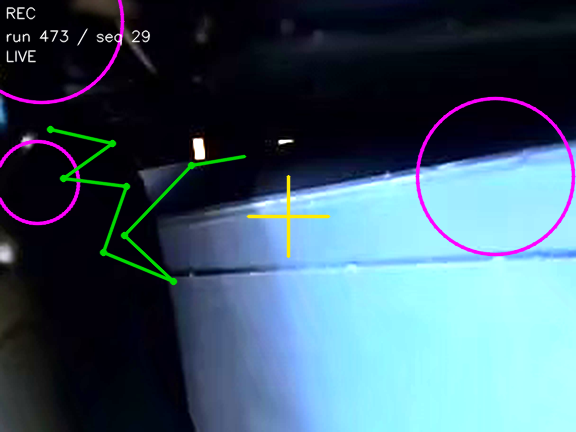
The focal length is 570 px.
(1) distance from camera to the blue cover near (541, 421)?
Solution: Somewhere near 51 mm.
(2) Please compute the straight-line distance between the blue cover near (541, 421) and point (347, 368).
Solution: They're about 21 mm apart.
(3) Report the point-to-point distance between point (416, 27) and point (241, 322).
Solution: Just about 38 mm.
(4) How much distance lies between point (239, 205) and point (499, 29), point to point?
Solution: Approximately 31 mm.
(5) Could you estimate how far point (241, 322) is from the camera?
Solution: The depth is 70 mm.
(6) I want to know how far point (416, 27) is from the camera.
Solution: It's about 58 mm away.
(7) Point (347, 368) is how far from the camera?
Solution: 64 mm.
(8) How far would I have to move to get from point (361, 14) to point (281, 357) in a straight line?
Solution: 38 mm
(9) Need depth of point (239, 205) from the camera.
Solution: Roughly 64 mm.
